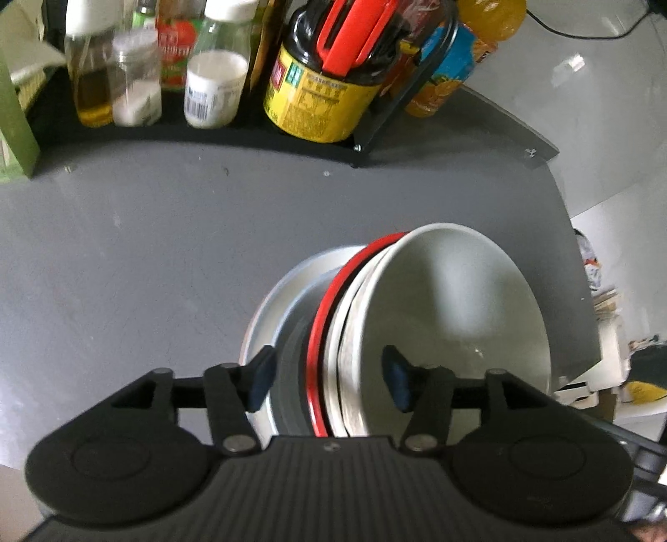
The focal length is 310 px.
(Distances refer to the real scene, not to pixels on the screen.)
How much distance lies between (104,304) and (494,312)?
10.84 inches

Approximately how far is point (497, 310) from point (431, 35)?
344 millimetres

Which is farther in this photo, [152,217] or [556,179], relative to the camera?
[556,179]

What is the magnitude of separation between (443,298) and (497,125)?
1.631 feet

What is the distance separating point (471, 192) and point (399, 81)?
18.6 cm

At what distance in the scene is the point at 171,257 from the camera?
216 mm

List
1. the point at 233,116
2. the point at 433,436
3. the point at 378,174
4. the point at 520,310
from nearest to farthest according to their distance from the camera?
the point at 433,436 → the point at 520,310 → the point at 233,116 → the point at 378,174

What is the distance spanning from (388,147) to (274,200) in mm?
170

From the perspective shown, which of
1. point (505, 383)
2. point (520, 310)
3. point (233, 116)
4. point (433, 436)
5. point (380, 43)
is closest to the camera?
point (433, 436)

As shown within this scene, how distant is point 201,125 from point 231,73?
0.058 metres

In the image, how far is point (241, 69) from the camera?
212 millimetres

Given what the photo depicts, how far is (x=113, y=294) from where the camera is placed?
7.46 inches

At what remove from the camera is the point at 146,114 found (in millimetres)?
211

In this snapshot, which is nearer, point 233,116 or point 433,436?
point 433,436

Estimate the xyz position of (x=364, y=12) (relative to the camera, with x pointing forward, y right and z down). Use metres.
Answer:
(0.151, 0.022, -0.178)

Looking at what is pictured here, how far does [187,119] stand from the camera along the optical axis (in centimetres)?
23.8

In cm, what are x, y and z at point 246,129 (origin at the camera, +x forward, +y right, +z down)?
(24.7, -7.5, -13.2)

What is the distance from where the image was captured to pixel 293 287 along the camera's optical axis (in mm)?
202

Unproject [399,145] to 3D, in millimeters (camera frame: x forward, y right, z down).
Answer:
(358, 86, -165)

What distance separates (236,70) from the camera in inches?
8.25

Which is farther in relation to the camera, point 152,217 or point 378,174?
point 378,174

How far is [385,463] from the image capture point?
0.052 meters

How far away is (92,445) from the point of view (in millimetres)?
45
